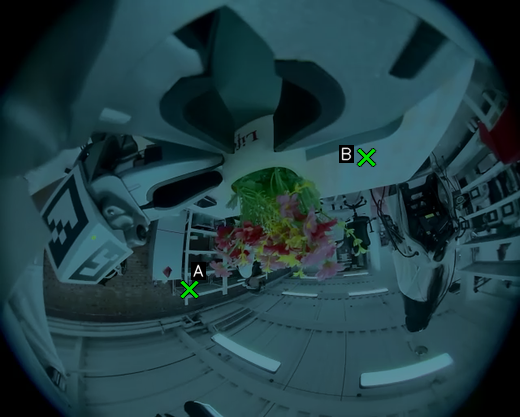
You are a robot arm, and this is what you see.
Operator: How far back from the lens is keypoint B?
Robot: 0.6ft.
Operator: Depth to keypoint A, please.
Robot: 6.9ft.
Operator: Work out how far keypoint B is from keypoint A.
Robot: 10.1ft.
